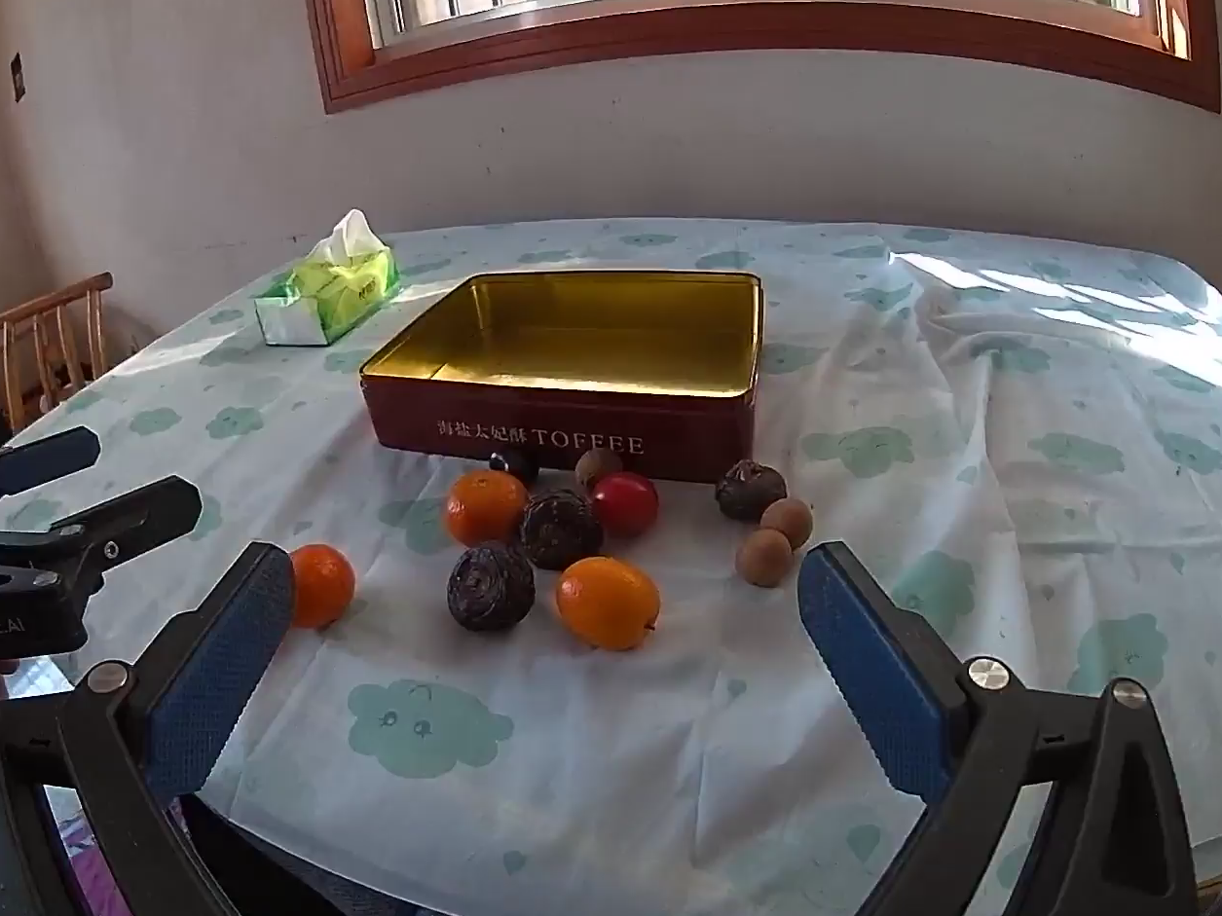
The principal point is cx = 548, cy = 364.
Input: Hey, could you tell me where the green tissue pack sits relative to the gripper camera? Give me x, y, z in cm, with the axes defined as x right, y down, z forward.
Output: [-20.2, -9.8, 57.5]
